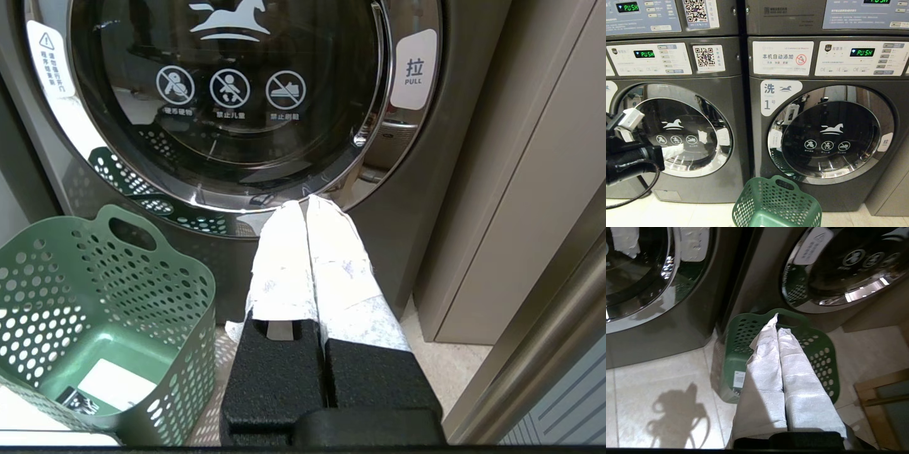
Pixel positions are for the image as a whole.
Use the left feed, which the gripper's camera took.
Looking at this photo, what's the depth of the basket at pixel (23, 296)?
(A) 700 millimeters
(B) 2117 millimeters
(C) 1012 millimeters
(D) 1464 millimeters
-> A
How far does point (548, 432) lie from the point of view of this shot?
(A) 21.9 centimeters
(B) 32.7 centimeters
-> B
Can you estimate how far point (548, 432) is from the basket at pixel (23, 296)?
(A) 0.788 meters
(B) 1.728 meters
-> A
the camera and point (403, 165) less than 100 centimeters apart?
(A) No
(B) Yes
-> B
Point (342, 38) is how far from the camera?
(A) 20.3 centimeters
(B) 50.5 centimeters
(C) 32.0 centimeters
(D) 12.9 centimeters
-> B
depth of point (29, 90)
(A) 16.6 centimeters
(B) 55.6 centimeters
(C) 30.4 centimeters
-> B
